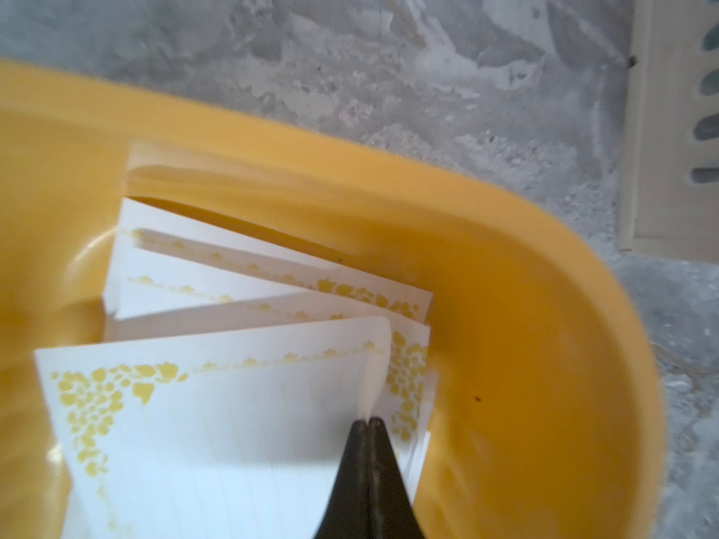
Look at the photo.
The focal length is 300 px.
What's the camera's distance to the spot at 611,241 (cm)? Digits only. 11.6
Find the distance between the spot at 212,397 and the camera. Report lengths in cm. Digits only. 9.8
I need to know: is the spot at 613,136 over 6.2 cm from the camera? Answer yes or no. yes
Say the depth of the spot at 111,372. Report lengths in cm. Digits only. 9.5
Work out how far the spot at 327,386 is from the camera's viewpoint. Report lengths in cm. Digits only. 9.9
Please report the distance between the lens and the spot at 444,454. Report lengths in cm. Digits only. 10.9
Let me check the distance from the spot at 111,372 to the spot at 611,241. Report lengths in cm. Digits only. 18.2
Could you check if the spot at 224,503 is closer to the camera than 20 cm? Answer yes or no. yes
